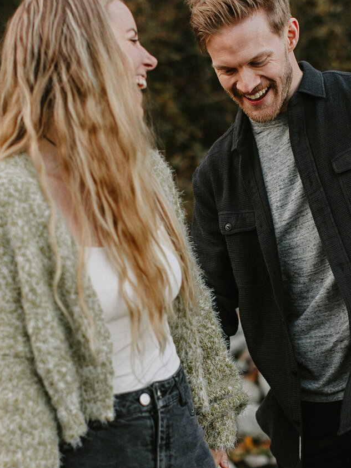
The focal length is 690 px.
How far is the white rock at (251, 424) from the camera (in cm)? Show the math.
Edge pixels: (253, 402), (253, 437)
Physical size ≈ 22.3 cm
Size in pixels = 437 - 402 = 35 px
Depth = focal length · physical size / size in pixels = 690 · 22.3 / 35 = 439.6 cm
